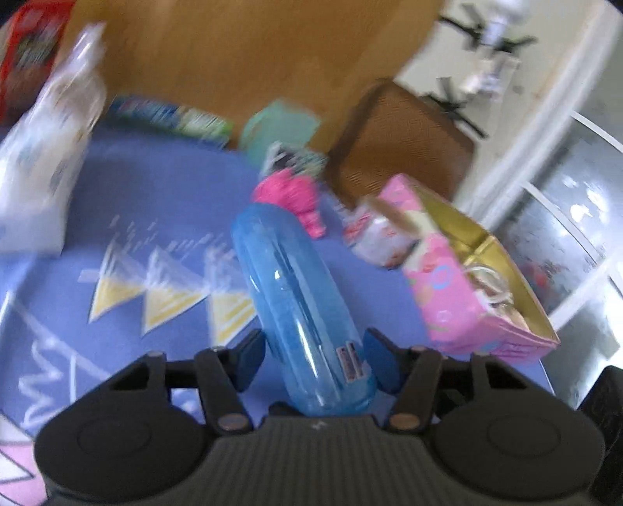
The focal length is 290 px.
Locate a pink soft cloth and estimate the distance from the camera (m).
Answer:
(292, 195), 0.281 m

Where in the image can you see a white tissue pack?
[39, 164]

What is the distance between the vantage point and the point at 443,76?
17.75 inches

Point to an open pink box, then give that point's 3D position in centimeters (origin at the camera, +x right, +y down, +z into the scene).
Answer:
[467,288], at (15.0, 2.1, 26.3)

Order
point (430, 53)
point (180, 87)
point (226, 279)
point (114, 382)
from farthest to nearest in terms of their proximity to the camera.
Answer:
1. point (430, 53)
2. point (180, 87)
3. point (226, 279)
4. point (114, 382)

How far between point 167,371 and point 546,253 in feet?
2.577

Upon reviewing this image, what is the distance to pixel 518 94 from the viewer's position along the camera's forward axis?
505 millimetres

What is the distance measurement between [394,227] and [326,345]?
20.6 cm

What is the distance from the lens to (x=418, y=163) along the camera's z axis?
0.555 metres

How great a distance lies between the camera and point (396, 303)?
11.81 inches

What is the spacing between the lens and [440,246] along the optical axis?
313mm

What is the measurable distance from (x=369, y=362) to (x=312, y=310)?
0.040m

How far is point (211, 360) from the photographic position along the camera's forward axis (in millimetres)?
88

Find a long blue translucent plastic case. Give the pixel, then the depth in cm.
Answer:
(300,308), 14.9 cm

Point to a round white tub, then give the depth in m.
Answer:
(378,238), 0.319 m

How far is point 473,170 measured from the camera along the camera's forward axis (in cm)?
65.5

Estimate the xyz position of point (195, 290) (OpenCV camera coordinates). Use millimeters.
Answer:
(-85, 16, 188)

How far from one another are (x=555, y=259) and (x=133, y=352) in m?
0.797

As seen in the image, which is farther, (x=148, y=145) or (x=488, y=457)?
(x=148, y=145)

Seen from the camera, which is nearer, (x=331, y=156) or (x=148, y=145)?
(x=148, y=145)

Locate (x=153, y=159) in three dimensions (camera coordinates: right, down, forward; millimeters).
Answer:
(-192, -125, 281)

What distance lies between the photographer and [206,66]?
346mm
